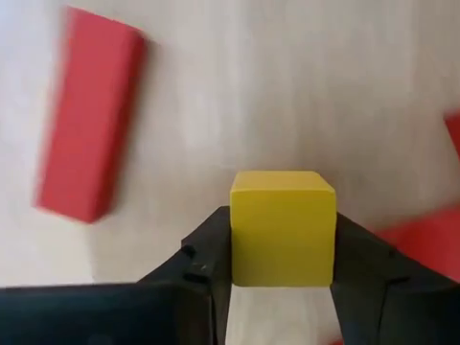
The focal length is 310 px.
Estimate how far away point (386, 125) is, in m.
0.12
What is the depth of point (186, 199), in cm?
13.1
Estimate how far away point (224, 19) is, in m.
0.12
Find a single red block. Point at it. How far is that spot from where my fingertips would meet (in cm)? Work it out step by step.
Where the fingertips would meet: pixel (282, 230), depth ~ 11.0 cm
Single red block: pixel (89, 115), depth ~ 11.2 cm
Forward = object depth - fingertip depth = 11.2 - 11.0 = 0.2 cm
Right of the fingertips ~ -7.0 cm
Down from the fingertips ~ -4.1 cm
Total distance = sqrt(forward**2 + right**2 + down**2) = sqrt(0.2**2 + (-7.0)**2 + (-4.1)**2) = 8.1 cm
